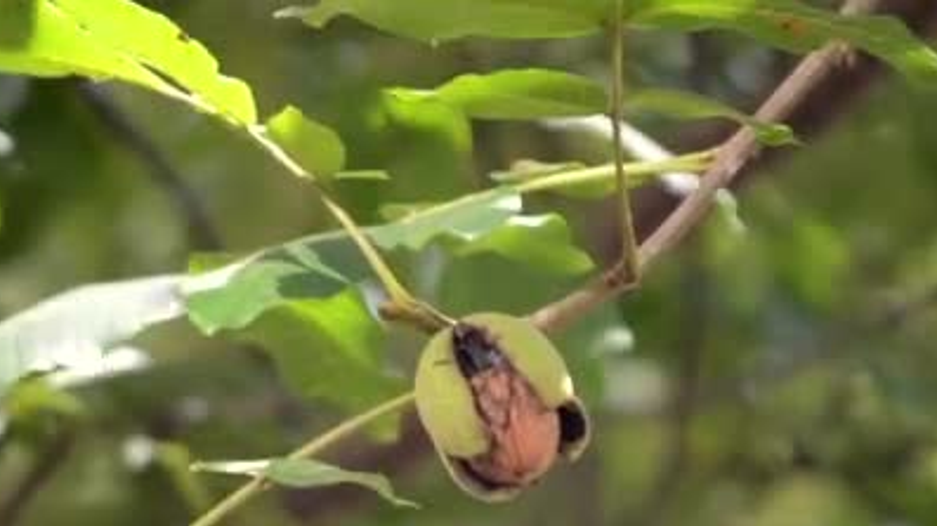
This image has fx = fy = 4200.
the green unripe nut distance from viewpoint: 1033mm
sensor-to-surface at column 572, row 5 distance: 1059mm
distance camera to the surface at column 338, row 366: 1195mm
